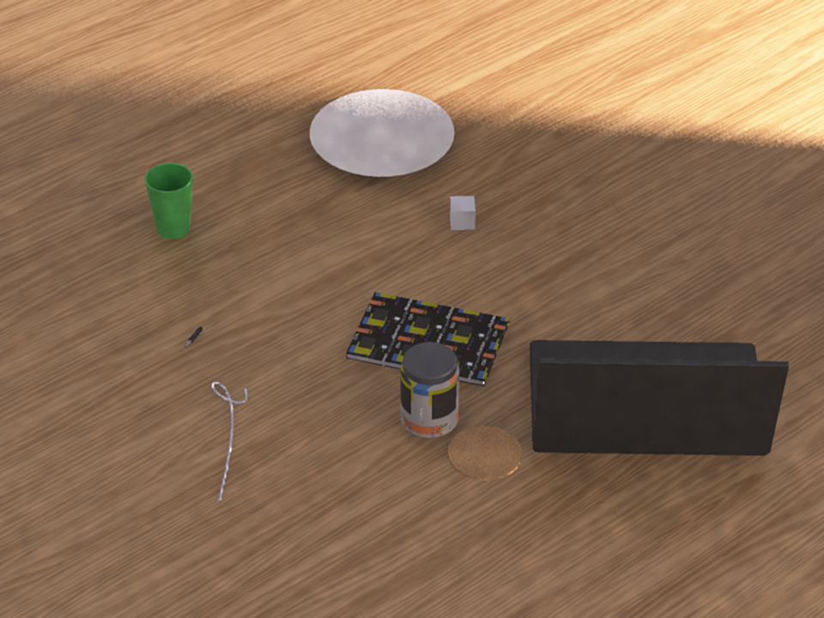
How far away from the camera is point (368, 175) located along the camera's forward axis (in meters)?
3.386

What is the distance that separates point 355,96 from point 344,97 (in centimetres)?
1.8

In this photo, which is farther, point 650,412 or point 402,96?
point 402,96

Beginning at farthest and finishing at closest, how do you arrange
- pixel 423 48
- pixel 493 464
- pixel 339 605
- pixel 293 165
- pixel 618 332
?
pixel 423 48, pixel 293 165, pixel 618 332, pixel 493 464, pixel 339 605

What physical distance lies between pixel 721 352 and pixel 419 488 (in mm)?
491

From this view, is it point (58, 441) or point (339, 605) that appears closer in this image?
point (339, 605)

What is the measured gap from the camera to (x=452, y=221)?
3.305 meters

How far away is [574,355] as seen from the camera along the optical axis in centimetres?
309.2

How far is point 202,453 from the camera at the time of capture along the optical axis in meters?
2.965

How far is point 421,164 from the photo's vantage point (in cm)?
341.1

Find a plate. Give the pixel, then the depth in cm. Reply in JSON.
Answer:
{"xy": [382, 132], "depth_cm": 349.0}

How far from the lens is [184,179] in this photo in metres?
3.285

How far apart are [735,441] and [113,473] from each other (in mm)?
822

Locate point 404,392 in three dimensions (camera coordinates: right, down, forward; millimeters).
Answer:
(-10, 111, 2951)

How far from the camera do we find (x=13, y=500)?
9.516ft

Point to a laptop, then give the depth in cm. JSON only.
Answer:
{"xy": [653, 397], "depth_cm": 286.2}

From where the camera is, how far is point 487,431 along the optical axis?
2992 mm

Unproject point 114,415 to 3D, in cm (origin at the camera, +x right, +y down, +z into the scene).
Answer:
(-40.4, 14.4, 302.1)

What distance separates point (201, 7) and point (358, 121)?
0.425 m
